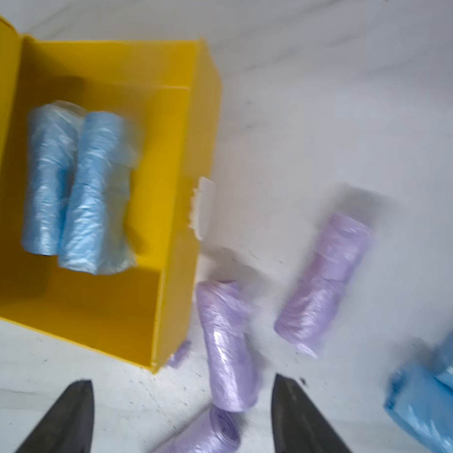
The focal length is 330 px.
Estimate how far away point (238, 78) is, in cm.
32.5
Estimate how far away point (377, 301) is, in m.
0.268
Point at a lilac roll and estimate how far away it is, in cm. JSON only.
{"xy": [306, 317], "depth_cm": 25.7}
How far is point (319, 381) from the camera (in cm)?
27.9
